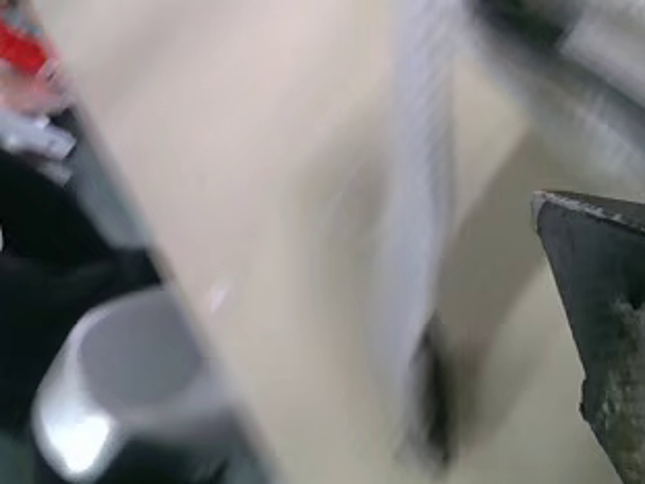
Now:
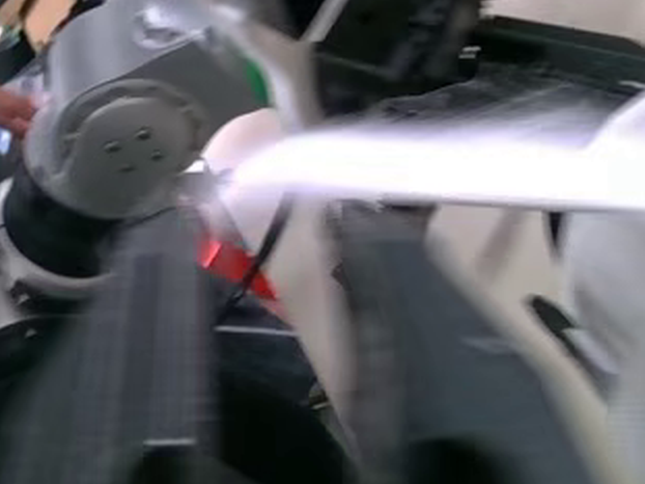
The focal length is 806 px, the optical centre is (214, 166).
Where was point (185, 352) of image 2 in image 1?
on the gripper
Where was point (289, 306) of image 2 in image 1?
[47, 18]
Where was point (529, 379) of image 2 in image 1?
on the gripper
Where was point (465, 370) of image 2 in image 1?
on the gripper
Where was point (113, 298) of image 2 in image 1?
on the gripper
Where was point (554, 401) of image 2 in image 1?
on the gripper
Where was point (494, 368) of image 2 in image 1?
on the gripper
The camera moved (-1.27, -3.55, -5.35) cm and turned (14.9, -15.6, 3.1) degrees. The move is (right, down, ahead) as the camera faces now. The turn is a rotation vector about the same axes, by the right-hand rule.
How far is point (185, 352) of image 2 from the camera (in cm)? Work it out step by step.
In image 1: it moves with the camera, so can't triangulate
Depth: about 7.3 cm
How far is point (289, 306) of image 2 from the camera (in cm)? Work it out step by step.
In image 1: (47, 18)
Lens distortion: small
Without the rotation = (47, 18) rotated by (-14.9, 15.6, -3.1) degrees = (269, 234)
Parallax in y = 234 - 306 = -72 px
Pixels from centre = 234 - 166 = 68 px
Depth = (focal length * move down - pixels from centre * move ahead) / parallax = (806 * (-3.55) - 68 * (-5.35)) / (-72) = (-2861.3 - (-363.8)) / (-72) = -2497.5 / (-72) = 34.7 cm
